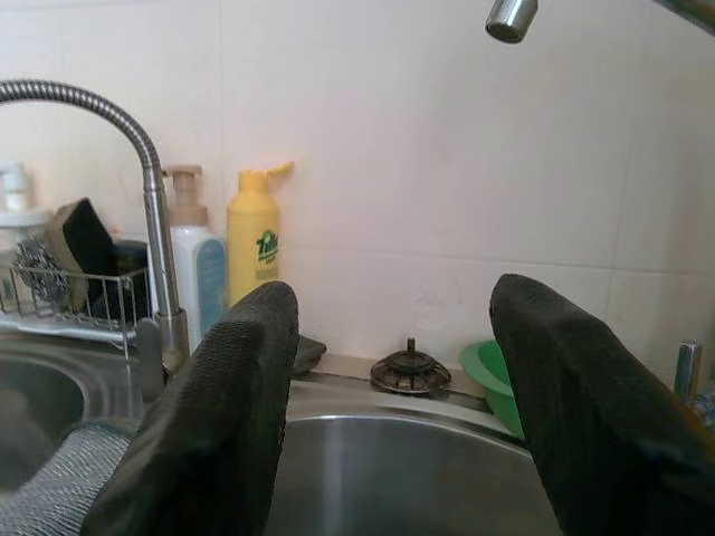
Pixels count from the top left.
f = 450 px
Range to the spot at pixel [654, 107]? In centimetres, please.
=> 38.9 cm
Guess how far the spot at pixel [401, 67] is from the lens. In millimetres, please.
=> 427 mm
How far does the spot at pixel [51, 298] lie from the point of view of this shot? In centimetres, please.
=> 47.7 cm
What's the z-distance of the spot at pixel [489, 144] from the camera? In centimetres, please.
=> 42.2 cm
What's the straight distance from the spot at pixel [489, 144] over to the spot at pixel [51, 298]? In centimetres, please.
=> 47.7 cm
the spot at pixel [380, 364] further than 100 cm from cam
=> no
